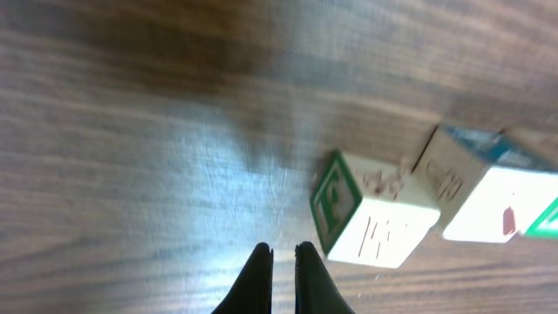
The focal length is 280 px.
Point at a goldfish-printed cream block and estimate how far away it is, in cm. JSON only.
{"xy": [375, 209], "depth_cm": 9.3}
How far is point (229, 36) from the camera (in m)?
0.083
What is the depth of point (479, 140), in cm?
10.3
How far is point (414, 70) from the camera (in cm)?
9.5
